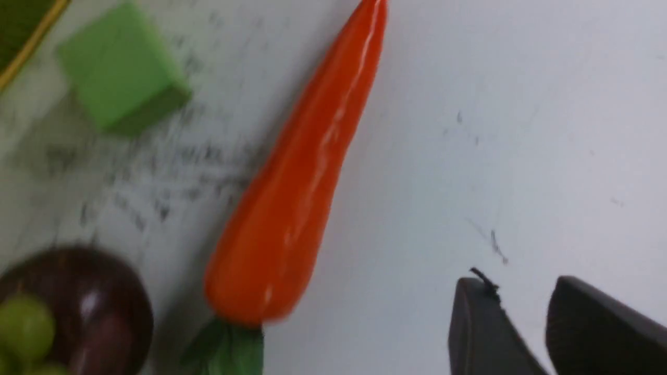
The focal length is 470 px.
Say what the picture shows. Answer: The picture shows a carrot, a green block and a dark round fruit on a pale surface, with part of a dark gripper in view.
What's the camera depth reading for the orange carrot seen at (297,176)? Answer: The camera is 0.207 metres from the orange carrot seen at (297,176).
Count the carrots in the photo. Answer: One carrot
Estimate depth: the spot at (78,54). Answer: Somewhere near 0.196 metres.
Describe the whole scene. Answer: A red-orange carrot with a green top lies on a pale, scuffed surface, with a light green block and a dark round fruit with green leaf-like parts to its left. An olive-green object with a yellowish edge is partly visible in the top left corner. Dark gripper fingers show at the bottom right.
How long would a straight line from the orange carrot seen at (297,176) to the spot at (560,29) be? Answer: Around 0.159 metres, point to point.
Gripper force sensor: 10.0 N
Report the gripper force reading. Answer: 10.0 N
